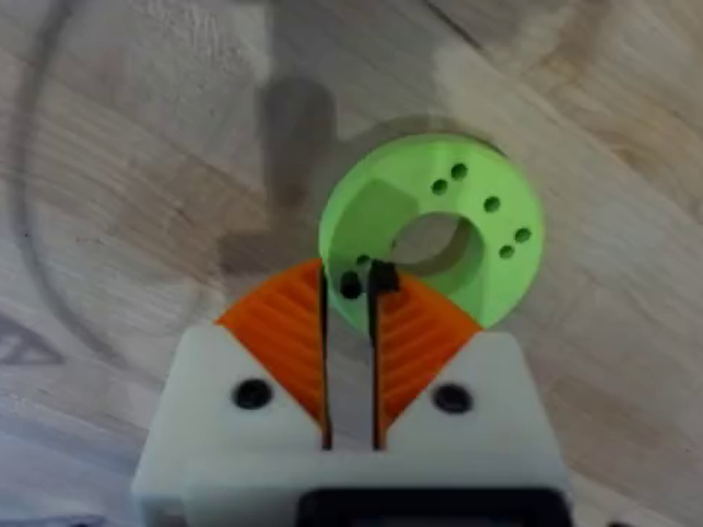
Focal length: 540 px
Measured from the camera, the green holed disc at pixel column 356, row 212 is two hundred one millimetres away.
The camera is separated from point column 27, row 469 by two hundred fifty-two millimetres.
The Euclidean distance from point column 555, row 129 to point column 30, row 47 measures one hundred ninety-one millimetres.
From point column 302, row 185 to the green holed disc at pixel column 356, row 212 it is twenty-four millimetres.
